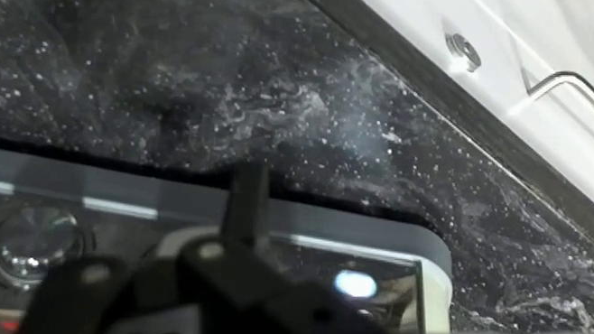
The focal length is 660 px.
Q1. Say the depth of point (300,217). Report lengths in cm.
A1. 28.2 cm

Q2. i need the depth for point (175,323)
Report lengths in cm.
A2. 11.5 cm

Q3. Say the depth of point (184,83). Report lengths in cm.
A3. 25.6 cm

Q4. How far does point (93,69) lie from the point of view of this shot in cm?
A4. 25.5 cm

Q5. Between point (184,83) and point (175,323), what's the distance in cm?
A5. 15.4 cm

